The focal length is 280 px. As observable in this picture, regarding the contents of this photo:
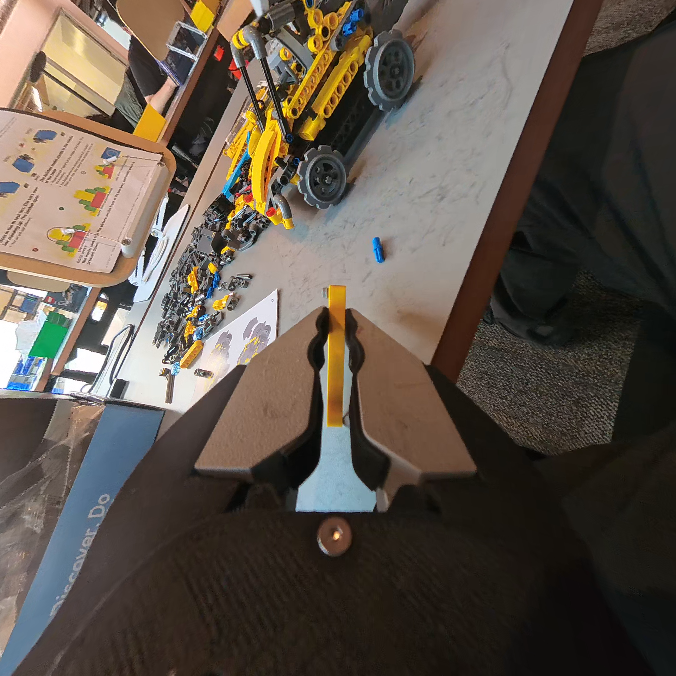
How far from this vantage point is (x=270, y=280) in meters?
0.255

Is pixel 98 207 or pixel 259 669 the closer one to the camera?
pixel 259 669

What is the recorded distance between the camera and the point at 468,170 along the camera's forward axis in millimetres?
149

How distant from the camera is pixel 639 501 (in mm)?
153

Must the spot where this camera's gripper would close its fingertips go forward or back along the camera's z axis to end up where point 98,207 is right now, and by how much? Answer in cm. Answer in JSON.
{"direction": "forward", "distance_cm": 33.4}

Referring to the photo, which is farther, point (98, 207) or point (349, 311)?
point (98, 207)

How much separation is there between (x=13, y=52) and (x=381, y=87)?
293.78 inches

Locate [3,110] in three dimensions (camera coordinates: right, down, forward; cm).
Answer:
(-58.9, -40.1, 49.9)

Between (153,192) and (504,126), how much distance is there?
585 millimetres

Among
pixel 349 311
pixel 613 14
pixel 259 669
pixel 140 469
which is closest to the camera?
pixel 259 669

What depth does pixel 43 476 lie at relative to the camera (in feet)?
0.931

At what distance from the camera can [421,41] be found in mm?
218

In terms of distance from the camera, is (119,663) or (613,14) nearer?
(119,663)

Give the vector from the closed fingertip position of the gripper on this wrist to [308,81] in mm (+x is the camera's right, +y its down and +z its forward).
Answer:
(-21, -164, 46)

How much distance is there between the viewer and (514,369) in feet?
2.325

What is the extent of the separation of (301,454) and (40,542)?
0.364m

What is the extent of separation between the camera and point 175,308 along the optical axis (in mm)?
410

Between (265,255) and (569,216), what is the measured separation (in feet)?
0.938

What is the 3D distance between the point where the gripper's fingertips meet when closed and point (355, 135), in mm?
165

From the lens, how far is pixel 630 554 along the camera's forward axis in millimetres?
141

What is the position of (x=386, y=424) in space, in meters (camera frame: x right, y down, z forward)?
(0.013, 0.023, 0.075)

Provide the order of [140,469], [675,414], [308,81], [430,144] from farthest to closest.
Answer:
[675,414], [308,81], [430,144], [140,469]

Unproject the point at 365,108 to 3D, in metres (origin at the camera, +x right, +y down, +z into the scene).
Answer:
(0.021, -0.174, 0.215)

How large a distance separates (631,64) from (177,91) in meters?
2.321

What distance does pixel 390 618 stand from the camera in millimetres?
41

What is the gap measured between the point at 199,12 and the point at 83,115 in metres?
4.209

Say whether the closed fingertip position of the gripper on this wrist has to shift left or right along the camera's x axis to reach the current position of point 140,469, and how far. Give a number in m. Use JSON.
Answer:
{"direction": "left", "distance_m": 0.044}
